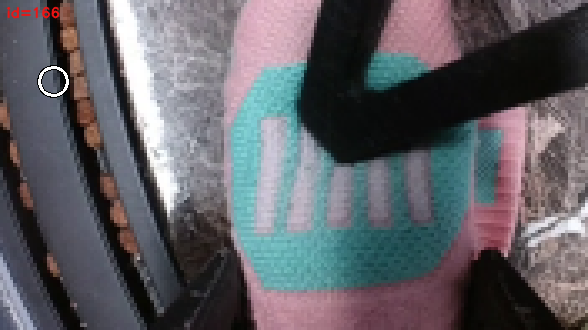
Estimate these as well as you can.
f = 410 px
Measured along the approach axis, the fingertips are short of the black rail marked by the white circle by 3.7cm.
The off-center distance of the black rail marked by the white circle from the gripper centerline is 8.8cm to the left.
